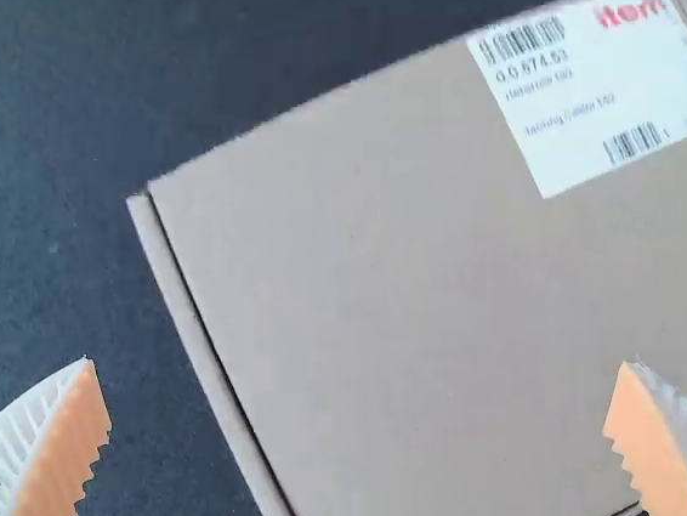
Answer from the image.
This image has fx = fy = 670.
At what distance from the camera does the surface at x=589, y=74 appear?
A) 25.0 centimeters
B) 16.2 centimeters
B)
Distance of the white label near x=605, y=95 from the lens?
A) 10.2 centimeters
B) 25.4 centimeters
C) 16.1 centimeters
C)
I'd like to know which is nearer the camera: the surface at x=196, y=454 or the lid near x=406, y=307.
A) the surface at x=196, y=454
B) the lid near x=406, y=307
B)
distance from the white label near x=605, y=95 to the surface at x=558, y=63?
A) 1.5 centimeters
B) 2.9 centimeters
A)
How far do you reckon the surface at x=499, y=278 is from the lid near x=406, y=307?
2.3 centimeters
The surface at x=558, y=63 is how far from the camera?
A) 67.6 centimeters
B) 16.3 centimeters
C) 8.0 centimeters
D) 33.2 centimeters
B)
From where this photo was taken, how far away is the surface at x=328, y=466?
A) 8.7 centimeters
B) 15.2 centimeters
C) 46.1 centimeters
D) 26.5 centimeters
B)
